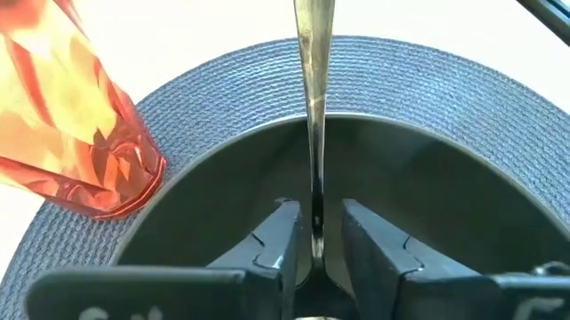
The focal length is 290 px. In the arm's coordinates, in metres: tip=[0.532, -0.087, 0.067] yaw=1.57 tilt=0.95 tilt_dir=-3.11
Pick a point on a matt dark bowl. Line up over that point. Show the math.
Matt dark bowl: pixel (396, 168)
Going straight down, the gripper lands at: (311, 259)
Gap right in the image ≈ 0.035 m
Gap up in the image ≈ 0.019 m
Image right, in the arm's axes = (cos(yaw), sin(yaw)) = (cos(1.57), sin(1.57)) = (0.001, 1.000)
Image up, in the arm's axes = (-sin(yaw), cos(yaw)) = (-1.000, 0.001)
Move = gap right × image right + gap up × image up = 0.035 × (0.001, 1.000) + 0.019 × (-1.000, 0.001) = (-0.019, 0.035) m
Goal = tip + move = (0.532, -0.087) + (-0.019, 0.035) = (0.513, -0.052) m
Distance to move = √((-0.019)² + 0.035²) = 0.040 m
Already lined up (within 0.02 m)? 0.040 ≥ 0.02, so no
